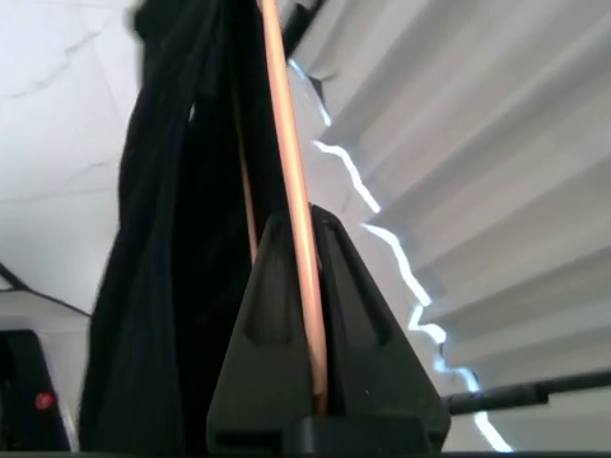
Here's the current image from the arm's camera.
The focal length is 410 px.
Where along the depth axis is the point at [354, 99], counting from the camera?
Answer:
154 centimeters
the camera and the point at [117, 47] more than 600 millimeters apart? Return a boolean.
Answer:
true
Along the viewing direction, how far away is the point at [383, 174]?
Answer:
162 centimeters
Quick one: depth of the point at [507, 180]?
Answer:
122 centimeters
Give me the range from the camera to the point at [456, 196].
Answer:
138 centimeters
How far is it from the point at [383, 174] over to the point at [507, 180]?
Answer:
49 centimeters
